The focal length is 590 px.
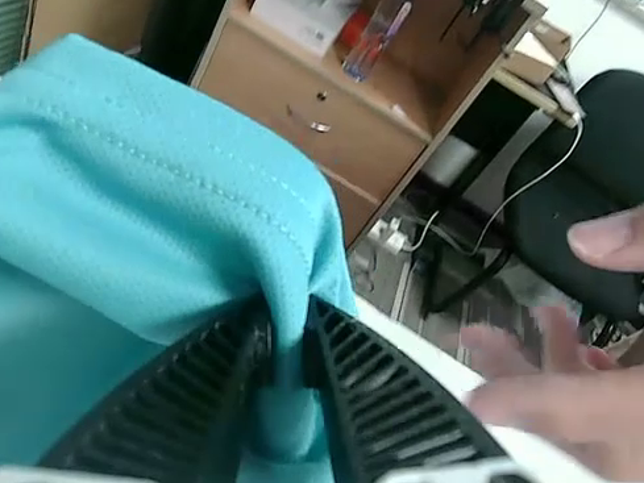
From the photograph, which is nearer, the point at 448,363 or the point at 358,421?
the point at 358,421

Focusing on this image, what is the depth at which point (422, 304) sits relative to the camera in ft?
6.033

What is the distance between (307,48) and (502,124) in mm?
859

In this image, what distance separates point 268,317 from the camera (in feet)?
0.427

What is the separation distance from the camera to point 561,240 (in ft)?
5.420

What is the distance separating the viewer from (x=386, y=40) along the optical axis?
1319 millimetres

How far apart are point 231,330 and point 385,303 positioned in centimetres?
166.1

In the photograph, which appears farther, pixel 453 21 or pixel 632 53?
pixel 632 53

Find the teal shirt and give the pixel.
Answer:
(90, 208)

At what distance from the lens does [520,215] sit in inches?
63.83

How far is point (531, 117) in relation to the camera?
1897mm

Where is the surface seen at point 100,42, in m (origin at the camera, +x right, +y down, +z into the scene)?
(-0.610, -0.549, 1.633)

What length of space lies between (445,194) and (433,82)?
2.419ft

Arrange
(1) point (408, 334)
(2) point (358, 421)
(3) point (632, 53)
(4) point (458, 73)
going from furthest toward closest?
(3) point (632, 53)
(4) point (458, 73)
(1) point (408, 334)
(2) point (358, 421)

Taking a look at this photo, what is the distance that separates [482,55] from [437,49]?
21.2cm

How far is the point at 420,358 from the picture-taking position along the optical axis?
0.593 meters

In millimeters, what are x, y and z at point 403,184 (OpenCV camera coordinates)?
(181, -126, 1312)

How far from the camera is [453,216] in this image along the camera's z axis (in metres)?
2.155
